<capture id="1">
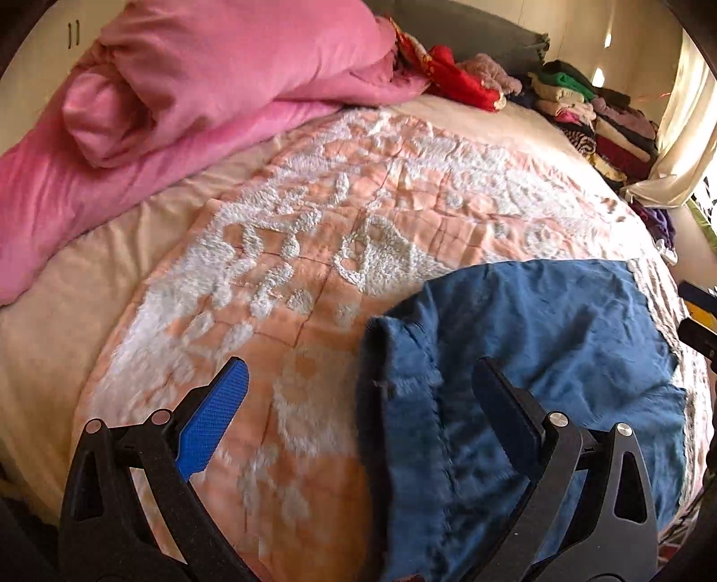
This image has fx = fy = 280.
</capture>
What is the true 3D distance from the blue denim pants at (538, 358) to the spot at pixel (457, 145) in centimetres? 36.0cm
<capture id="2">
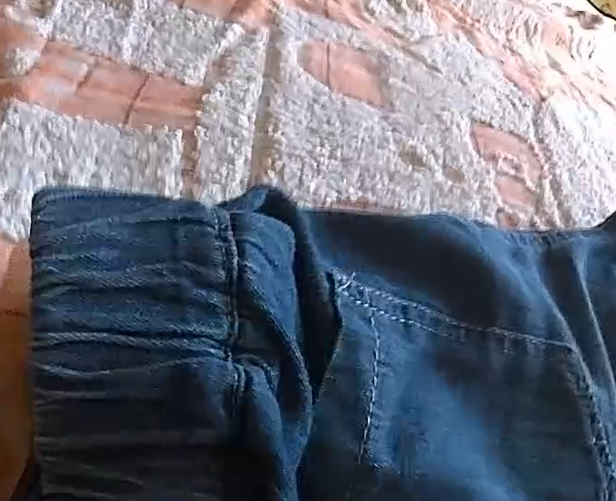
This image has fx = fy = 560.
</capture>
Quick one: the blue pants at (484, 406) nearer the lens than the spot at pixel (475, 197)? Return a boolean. true
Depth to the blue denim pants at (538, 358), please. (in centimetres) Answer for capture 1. 17.0cm
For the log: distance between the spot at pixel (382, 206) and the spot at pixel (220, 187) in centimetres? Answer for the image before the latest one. 19.1cm
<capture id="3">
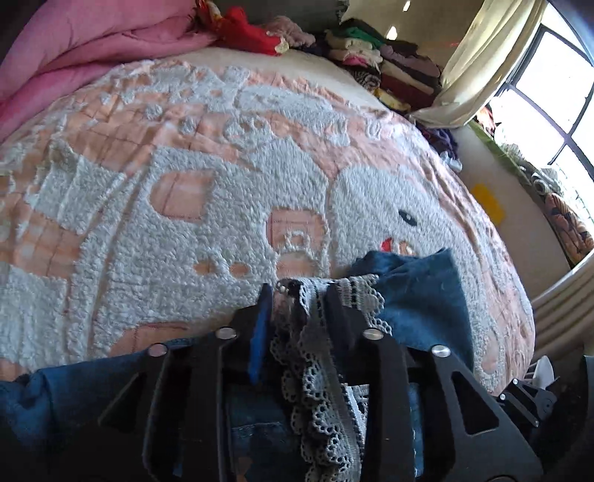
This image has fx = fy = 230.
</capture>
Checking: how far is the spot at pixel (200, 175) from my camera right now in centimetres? 17.0cm
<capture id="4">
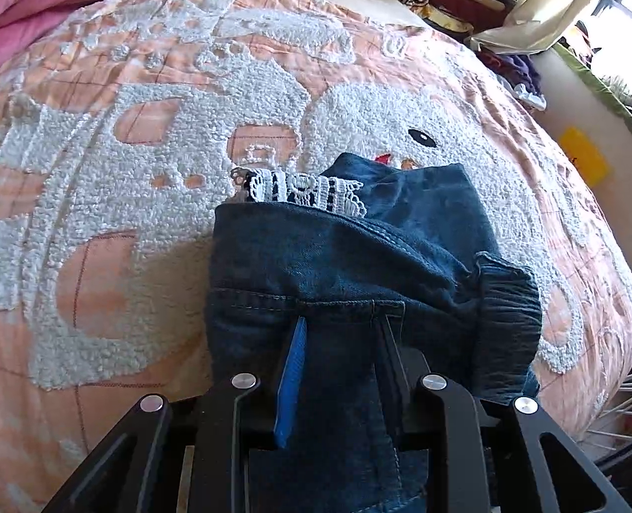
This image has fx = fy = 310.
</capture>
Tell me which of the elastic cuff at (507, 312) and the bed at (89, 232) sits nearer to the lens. the elastic cuff
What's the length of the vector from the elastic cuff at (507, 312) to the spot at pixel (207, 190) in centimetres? 16.9cm
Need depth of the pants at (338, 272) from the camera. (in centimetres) 11.8cm
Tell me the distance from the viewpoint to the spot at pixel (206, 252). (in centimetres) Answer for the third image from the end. 12.0cm
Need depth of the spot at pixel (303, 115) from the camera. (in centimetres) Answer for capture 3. 30.8cm
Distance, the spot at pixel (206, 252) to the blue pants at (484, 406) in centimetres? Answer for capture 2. 8.9cm
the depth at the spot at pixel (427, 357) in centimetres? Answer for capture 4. 11.3cm
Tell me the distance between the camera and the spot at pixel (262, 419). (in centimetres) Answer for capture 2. 10.2cm
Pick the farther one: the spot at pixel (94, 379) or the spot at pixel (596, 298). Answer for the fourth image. the spot at pixel (596, 298)
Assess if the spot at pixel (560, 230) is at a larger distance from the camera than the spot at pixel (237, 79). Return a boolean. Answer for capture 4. true
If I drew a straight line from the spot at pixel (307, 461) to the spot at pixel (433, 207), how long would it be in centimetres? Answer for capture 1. 25.6cm
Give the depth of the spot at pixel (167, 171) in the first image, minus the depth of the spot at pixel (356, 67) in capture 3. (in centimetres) -93.1cm
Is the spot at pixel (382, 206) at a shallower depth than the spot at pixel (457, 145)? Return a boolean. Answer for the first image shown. true
